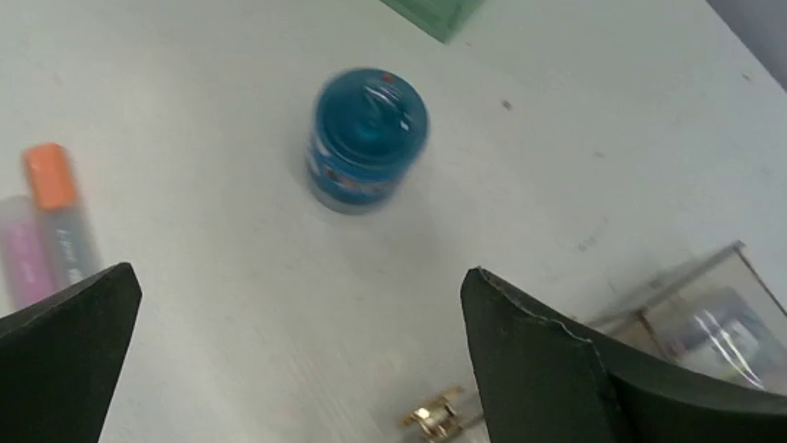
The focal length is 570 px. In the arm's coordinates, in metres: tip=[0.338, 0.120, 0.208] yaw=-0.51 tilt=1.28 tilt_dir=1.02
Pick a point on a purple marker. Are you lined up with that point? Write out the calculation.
Purple marker: pixel (18, 231)
Spot straight below the gripper: (262, 373)
Error right in the image ≈ -0.150 m
Error up in the image ≈ 0.078 m
Image right, in the arm's axes = (cos(yaw), sin(yaw)) = (cos(-0.51), sin(-0.51)) = (0.873, -0.488)
Image up, in the arm's axes = (-sin(yaw), cos(yaw)) = (0.488, 0.873)
Move = error right * image right + error up * image up = -0.150 * (0.873, -0.488) + 0.078 * (0.488, 0.873) = (-0.093, 0.141) m
New position = tip + move = (0.338, 0.120) + (-0.093, 0.141) = (0.245, 0.261) m
Distance to move = sqrt((-0.093)^2 + 0.141^2) = 0.169 m
Lined up (within 0.02 m)? 0.169 >= 0.02, so no
